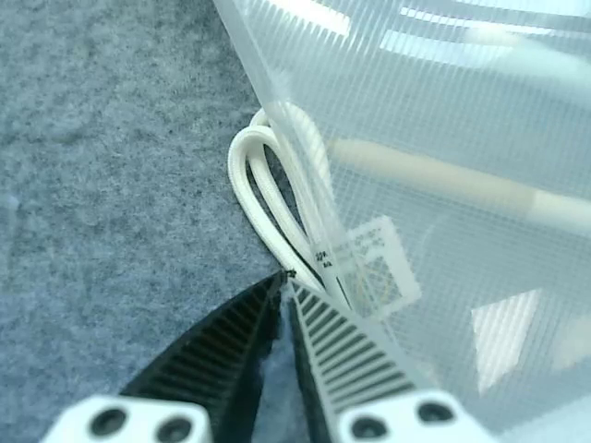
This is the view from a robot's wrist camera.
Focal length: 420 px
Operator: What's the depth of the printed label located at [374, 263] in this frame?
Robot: Approximately 5.3 in
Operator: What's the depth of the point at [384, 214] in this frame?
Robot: Approximately 5.4 in
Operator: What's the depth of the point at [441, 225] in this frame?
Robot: Approximately 5.4 in
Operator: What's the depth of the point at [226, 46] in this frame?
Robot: Approximately 5.8 in
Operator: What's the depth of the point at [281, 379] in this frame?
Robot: Approximately 5.1 in
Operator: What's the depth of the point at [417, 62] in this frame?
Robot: Approximately 5.6 in
